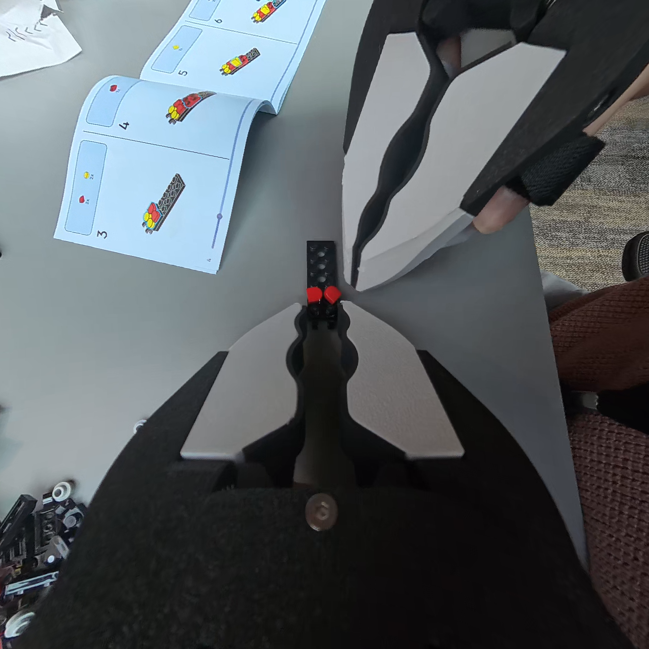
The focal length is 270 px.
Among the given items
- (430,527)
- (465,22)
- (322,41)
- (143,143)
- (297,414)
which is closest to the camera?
(430,527)

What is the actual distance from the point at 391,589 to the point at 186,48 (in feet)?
1.03

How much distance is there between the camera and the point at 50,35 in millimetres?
198

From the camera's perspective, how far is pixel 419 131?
0.10 meters

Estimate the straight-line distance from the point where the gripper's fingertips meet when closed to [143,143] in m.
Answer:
0.14

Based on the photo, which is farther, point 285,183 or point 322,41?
point 322,41

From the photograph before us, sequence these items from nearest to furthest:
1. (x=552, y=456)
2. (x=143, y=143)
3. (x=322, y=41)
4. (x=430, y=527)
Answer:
1. (x=430, y=527)
2. (x=552, y=456)
3. (x=143, y=143)
4. (x=322, y=41)

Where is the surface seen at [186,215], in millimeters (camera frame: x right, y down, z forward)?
(-80, -63, 158)

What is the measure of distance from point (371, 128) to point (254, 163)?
9.8 cm

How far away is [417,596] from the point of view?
4.0 cm

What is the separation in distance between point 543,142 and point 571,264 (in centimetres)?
119.2

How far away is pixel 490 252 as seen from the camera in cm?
16.1

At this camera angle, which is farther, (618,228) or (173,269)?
(618,228)

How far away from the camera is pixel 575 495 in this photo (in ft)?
0.42

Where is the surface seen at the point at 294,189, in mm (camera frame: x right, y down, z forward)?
(-19, -86, 173)

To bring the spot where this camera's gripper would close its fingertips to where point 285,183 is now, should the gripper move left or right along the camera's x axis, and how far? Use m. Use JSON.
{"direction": "left", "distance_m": 0.025}

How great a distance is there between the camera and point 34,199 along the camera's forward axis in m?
0.17

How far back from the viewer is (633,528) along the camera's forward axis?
101 millimetres

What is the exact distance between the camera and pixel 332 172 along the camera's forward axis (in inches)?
6.94

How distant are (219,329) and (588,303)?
0.22 metres

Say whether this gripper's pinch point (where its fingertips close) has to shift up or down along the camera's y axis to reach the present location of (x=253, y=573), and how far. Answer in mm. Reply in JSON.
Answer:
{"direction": "down", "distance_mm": 48}

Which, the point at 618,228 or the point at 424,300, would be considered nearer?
the point at 424,300

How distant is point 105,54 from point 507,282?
32.5 centimetres

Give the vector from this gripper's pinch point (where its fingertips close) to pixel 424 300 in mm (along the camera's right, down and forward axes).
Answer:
(57, -4, 10)

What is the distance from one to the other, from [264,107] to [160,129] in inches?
2.60

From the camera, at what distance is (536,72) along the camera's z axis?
0.239 feet

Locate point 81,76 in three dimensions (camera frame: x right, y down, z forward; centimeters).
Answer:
(-17.5, -17.9, 19.7)
